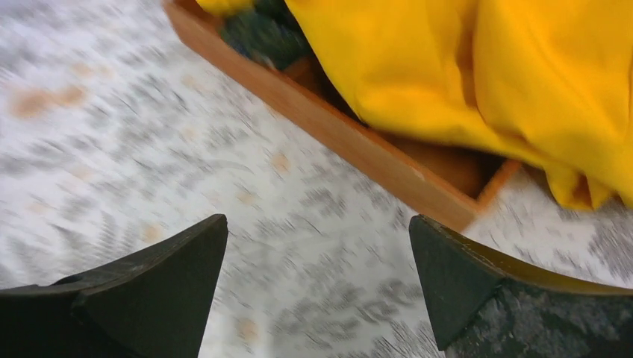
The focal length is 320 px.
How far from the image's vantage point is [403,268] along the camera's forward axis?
0.748ft

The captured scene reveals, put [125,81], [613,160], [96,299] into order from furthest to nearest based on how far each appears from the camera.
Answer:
[125,81] → [613,160] → [96,299]

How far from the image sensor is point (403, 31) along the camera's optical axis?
0.188m

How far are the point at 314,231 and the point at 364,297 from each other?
5.9cm

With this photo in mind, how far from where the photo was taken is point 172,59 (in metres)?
0.344

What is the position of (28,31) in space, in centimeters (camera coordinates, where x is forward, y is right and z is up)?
(38.2, -34.7, 18.0)

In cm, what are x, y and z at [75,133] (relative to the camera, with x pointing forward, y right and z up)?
(30.3, -23.2, 4.6)

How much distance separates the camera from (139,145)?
0.292 metres

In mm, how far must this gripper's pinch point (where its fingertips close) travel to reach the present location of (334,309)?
97

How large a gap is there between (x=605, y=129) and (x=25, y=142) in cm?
44.6

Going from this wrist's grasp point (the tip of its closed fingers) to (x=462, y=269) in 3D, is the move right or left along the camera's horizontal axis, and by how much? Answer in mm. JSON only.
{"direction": "right", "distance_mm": 43}

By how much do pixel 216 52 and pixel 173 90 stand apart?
2.39 inches

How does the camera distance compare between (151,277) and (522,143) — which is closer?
(151,277)

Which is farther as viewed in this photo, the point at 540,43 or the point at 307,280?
the point at 307,280

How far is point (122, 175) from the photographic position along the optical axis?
27.8 centimetres

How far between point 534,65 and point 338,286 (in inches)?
7.02

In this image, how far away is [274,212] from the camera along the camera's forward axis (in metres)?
0.254

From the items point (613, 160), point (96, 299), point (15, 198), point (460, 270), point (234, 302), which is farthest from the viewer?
point (15, 198)

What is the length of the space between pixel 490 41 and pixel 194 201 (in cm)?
23.6

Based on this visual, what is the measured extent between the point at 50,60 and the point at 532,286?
476mm

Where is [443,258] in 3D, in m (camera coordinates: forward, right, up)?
(0.110, 0.042, -0.026)

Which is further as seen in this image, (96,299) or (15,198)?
(15,198)

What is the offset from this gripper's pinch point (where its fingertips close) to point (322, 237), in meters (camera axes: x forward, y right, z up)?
(0.093, 0.003, -0.023)

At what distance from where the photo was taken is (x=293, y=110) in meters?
0.272

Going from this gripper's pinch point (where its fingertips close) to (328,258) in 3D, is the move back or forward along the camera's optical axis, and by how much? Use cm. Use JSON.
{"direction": "forward", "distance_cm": 8.5}

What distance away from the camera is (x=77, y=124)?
1.011ft

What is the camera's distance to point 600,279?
0.217m
